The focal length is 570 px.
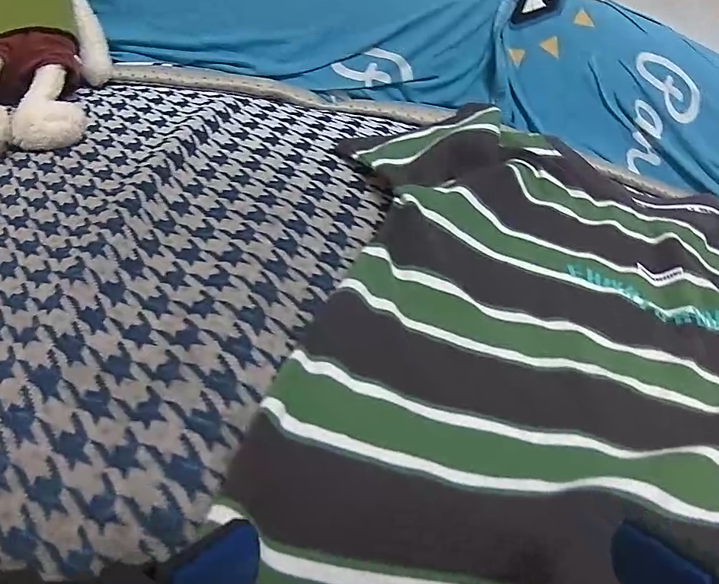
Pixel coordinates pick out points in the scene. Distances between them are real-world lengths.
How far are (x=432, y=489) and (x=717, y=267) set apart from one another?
336 millimetres

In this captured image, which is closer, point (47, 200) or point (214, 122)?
point (47, 200)

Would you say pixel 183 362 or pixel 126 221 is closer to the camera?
pixel 183 362

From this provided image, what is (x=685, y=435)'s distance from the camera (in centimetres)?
23.7

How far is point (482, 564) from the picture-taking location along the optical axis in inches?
6.64

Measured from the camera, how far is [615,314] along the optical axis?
314 millimetres

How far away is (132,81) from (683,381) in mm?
517

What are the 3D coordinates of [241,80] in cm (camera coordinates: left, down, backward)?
(11.5, -20.2, -50.6)

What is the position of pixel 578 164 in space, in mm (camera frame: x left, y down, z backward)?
(-180, -113, -449)

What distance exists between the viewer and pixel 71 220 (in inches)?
12.10

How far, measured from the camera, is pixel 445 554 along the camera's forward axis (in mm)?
170

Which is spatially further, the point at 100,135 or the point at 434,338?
the point at 100,135

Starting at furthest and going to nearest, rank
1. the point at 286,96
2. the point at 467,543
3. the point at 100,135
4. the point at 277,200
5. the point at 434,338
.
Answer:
the point at 286,96 → the point at 100,135 → the point at 277,200 → the point at 434,338 → the point at 467,543

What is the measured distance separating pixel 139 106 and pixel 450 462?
15.68 inches

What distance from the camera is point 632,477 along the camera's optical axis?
0.686ft

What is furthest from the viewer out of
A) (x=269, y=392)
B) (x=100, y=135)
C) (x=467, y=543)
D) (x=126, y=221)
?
(x=100, y=135)

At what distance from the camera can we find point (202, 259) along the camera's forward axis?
29.2 centimetres

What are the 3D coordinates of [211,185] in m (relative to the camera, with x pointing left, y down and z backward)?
(0.097, -0.071, -0.358)

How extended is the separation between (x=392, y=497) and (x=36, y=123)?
14.22 inches

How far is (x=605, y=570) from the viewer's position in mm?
170

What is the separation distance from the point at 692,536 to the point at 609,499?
4.2 centimetres

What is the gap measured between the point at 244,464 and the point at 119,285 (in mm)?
125

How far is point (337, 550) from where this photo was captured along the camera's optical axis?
16.6 centimetres
